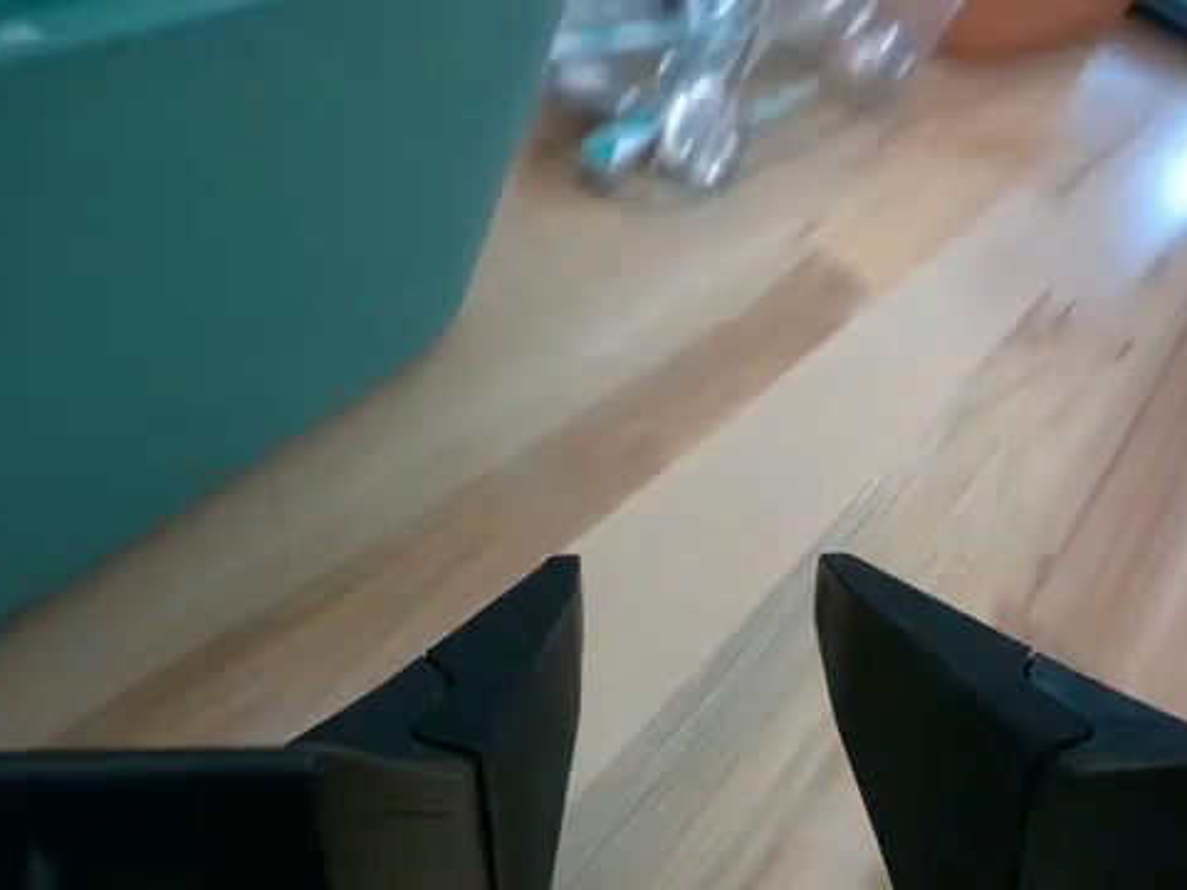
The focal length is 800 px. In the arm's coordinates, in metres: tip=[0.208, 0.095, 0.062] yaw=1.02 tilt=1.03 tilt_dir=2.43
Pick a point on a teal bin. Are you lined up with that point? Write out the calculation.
Teal bin: at (166, 186)
Going straight down, the gripper lands at: (588, 760)
Error right in the picture ~ -0.079 m
Error up in the picture ~ 0.043 m
Picture right, in the arm's axes = (cos(yaw), sin(yaw)) = (cos(1.02), sin(1.02)) = (0.523, 0.852)
Picture up, in the arm's axes = (-sin(yaw), cos(yaw)) = (-0.852, 0.523)
Move = error right * picture right + error up * picture up = -0.079 * (0.523, 0.852) + 0.043 * (-0.852, 0.523) = (-0.078, -0.045) m
New position = tip + move = (0.208, 0.095) + (-0.078, -0.045) = (0.130, 0.050) m
Distance to move = sqrt((-0.078)**2 + (-0.045)**2) = 0.090 m
Lined up (within 0.02 m)? 0.090 >= 0.02, so no
